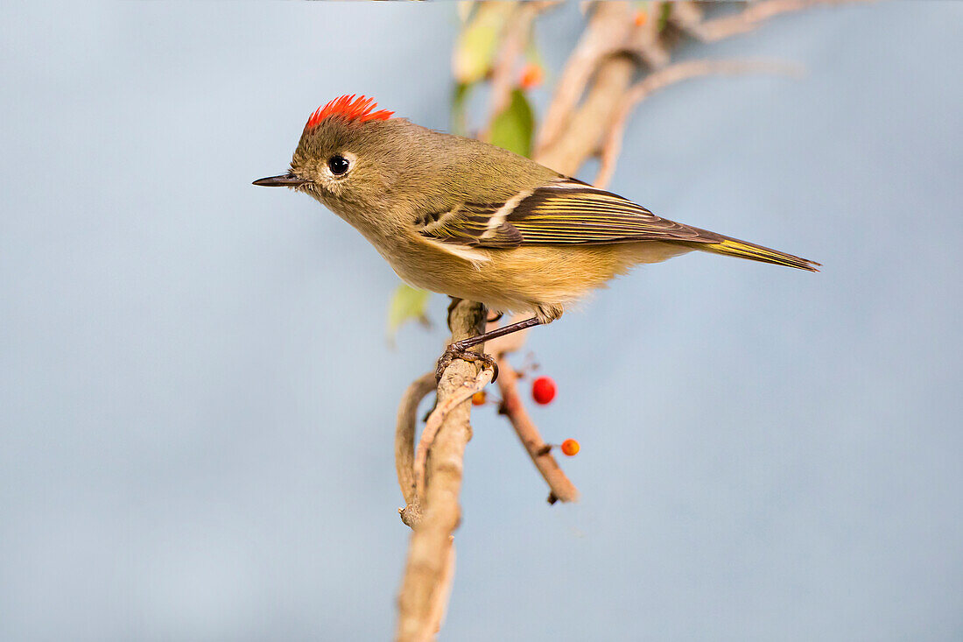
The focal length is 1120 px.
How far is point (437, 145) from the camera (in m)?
0.21
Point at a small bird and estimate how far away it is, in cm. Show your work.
Location: (481, 214)
Opposite edges: (258, 179), (812, 268)
Size in pixels = sqrt((812 - 258)^2 + (268 - 179)^2) = 561 px
Real size: about 10.4 cm
Depth = focal length * real size / size in pixels = 1120 * 10.4 / 561 = 20.8 cm
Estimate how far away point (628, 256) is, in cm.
21.6
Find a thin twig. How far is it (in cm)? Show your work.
Location: (408, 443)
Opposite edges: (404, 523), (414, 380)
Size in pixels = sqrt((414 - 404)^2 + (523 - 380)^2) = 143 px
Real size: about 2.4 cm
Depth = focal length * real size / size in pixels = 1120 * 2.4 / 143 = 18.8 cm
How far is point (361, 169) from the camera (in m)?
0.20
